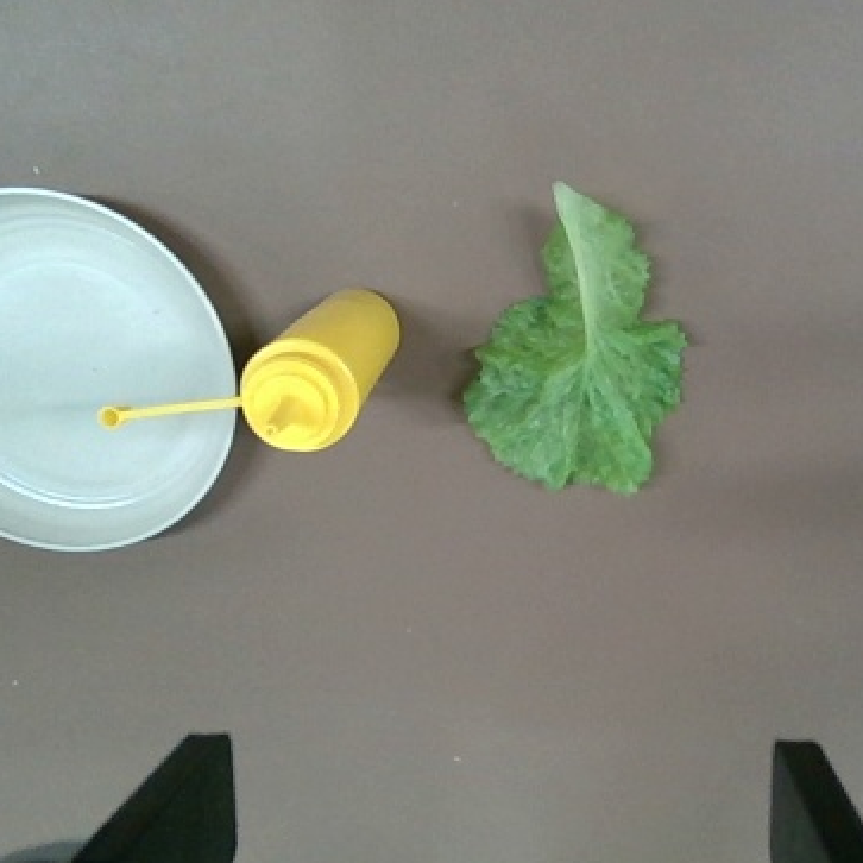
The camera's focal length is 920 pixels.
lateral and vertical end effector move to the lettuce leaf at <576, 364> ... 2 centimeters right and 5 centimeters up.
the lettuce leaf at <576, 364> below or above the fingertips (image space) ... Above.
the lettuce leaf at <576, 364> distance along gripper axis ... 33 centimeters.
